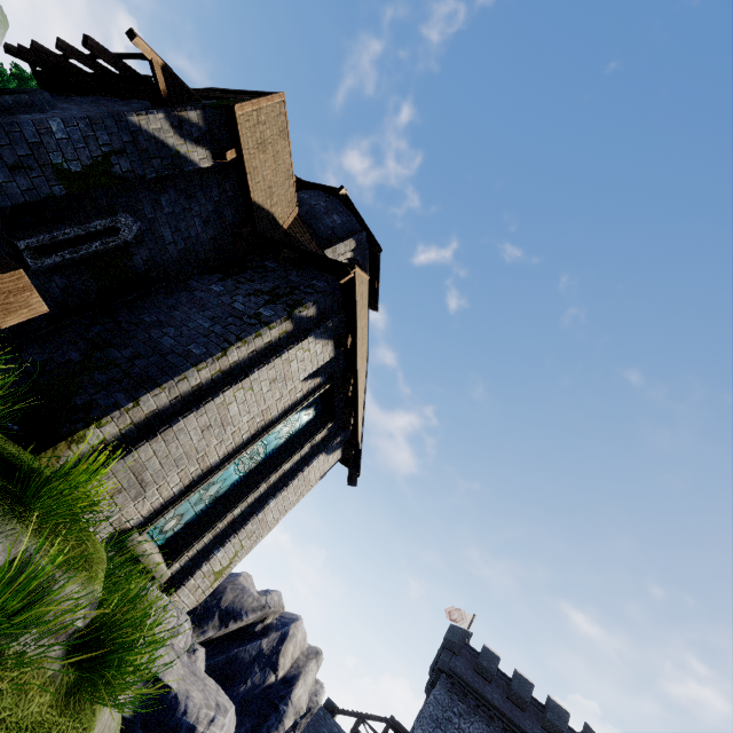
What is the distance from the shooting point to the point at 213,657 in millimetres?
8523

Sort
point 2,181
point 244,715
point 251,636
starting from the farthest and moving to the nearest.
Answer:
1. point 251,636
2. point 244,715
3. point 2,181

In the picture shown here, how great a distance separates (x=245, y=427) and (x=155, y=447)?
77.0 inches

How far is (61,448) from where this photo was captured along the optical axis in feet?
15.4

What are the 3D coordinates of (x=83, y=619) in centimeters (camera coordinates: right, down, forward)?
(-250, 222, 323)

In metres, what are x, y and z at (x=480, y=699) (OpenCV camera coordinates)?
(8.29, 24.20, 26.66)

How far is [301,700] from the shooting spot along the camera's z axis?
9.09 metres

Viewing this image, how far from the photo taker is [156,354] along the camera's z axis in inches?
238

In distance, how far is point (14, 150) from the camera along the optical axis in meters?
5.25

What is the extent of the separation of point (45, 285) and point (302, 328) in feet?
14.6

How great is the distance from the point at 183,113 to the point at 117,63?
1581 mm

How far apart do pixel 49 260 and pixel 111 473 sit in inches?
151

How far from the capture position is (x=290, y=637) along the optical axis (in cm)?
1003

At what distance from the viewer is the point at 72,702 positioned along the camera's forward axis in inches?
120

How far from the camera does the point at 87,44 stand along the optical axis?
20.7 feet

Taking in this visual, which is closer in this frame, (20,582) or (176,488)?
(20,582)

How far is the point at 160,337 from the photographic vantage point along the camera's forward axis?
6.41 m

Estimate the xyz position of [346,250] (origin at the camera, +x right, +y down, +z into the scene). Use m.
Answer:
(-0.74, -4.28, 13.49)

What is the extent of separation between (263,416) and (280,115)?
8.05 meters

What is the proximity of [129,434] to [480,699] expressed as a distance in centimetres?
3360

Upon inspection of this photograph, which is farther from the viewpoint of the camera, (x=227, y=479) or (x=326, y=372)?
(x=326, y=372)

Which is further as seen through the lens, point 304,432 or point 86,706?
point 304,432

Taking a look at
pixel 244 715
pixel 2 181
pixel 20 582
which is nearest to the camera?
pixel 20 582
